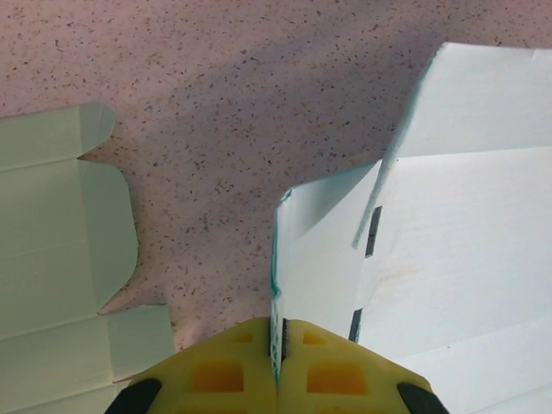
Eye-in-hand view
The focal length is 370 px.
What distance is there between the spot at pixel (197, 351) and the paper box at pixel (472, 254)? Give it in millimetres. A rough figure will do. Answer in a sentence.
A string stretched from the spot at pixel (197, 351) to the paper box at pixel (472, 254) would measure 148 mm.
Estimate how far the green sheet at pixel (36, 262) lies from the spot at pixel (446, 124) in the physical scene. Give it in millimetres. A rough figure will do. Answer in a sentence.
Measured point to point, the spot at pixel (446, 124) and the green sheet at pixel (36, 262) are 237 mm apart.
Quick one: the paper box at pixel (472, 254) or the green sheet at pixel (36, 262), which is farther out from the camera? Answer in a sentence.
Between the green sheet at pixel (36, 262) and the paper box at pixel (472, 254), the object deeper in the scene is the green sheet.
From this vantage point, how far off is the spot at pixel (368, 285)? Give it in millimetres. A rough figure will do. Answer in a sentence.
The spot at pixel (368, 285) appears at a camera distance of 153 mm.
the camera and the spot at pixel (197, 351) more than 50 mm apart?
Yep
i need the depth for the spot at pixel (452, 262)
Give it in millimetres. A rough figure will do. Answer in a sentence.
Along the camera's viewing axis, the spot at pixel (452, 262) is 171 mm out.
